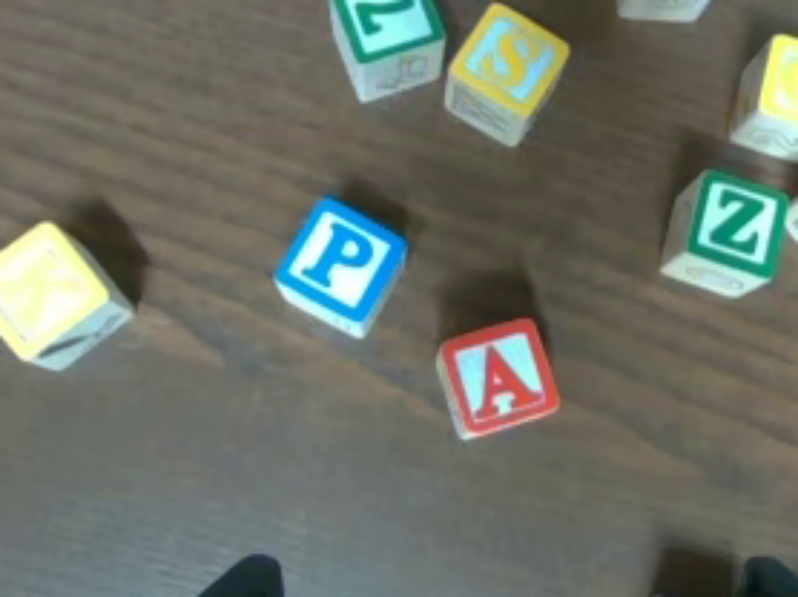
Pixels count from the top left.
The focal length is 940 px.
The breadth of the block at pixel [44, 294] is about 32 millimeters.
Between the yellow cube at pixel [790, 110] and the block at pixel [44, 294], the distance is 237 millimeters.
